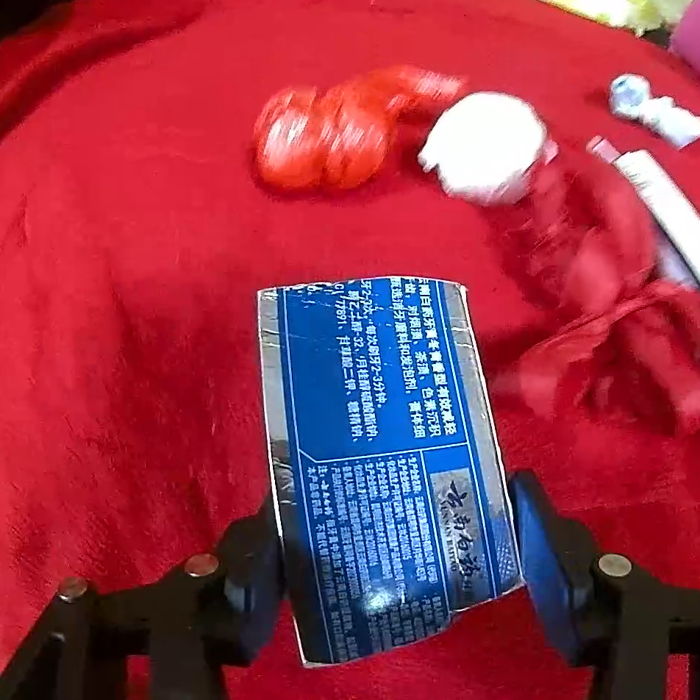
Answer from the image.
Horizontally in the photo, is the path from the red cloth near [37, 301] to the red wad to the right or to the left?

right

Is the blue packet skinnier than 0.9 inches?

nope

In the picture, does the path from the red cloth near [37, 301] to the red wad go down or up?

up

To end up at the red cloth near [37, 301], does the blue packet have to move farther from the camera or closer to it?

farther

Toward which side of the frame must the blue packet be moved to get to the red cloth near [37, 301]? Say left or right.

left

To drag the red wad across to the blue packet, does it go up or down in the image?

down

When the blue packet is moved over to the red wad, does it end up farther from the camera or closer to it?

farther

